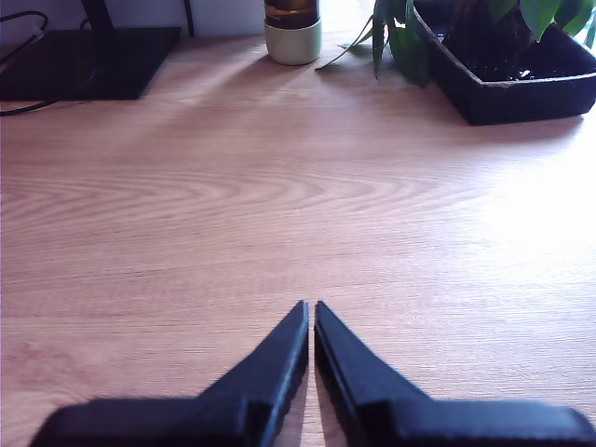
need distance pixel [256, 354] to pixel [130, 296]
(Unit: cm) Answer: Around 18.7 cm.
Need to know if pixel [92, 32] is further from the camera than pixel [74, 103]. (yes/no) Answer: Yes.
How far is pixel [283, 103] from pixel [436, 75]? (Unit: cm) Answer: Around 16.1 cm.
